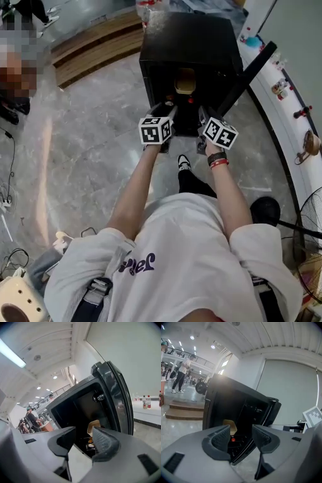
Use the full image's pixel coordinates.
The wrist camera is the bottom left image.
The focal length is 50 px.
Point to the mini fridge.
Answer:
(75, 407)

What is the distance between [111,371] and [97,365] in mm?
53

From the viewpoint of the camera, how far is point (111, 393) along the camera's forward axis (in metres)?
0.14

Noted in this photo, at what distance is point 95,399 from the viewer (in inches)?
9.72

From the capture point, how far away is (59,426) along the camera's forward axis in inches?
11.89

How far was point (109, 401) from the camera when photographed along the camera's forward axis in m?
0.18

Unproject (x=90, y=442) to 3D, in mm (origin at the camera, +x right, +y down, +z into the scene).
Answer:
(97, 396, 387)

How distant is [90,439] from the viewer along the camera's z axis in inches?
16.08

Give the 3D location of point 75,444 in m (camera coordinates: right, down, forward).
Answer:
(-0.049, 0.348, 0.320)

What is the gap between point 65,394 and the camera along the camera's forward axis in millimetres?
232

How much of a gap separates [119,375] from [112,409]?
134 millimetres

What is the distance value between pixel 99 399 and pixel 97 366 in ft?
0.51

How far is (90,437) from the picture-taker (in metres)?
0.41

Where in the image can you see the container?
(91, 426)

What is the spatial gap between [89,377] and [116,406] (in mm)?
155

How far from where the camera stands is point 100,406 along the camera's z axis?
50.8cm

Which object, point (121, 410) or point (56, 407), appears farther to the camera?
point (56, 407)
